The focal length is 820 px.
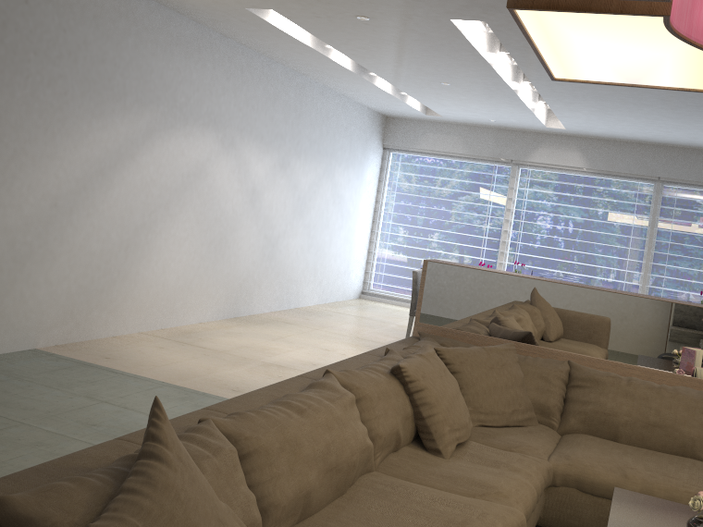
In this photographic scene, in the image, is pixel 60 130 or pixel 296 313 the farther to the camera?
pixel 296 313

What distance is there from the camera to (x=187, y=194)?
265 inches

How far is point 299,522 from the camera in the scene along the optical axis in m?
2.16

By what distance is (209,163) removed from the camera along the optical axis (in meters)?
6.97

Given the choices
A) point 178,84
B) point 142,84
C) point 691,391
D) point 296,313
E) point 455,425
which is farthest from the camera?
point 296,313

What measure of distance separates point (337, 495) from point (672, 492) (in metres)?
1.39

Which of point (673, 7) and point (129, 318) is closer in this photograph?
point (673, 7)

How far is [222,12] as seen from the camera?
5.90 metres

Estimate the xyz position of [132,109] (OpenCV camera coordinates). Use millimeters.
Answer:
(-1589, -1117, 5841)

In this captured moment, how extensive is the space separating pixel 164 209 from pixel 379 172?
5.12 m

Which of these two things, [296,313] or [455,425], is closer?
[455,425]

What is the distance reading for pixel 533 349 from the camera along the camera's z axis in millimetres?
4033

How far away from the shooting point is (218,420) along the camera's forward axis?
2035 millimetres

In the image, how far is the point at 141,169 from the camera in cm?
608

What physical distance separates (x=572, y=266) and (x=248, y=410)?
28.8ft

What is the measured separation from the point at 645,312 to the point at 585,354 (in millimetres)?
342

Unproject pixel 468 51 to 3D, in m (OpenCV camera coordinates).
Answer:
(0.88, -1.59, 6.03)

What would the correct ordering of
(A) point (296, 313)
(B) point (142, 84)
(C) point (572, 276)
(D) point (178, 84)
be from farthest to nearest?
(C) point (572, 276) > (A) point (296, 313) > (D) point (178, 84) > (B) point (142, 84)

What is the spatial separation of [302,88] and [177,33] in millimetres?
2408

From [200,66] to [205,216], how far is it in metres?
1.31

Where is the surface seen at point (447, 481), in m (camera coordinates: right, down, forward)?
(0.31, 0.70, 2.72)

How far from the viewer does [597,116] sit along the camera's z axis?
8282mm

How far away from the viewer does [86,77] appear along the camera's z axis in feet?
17.5
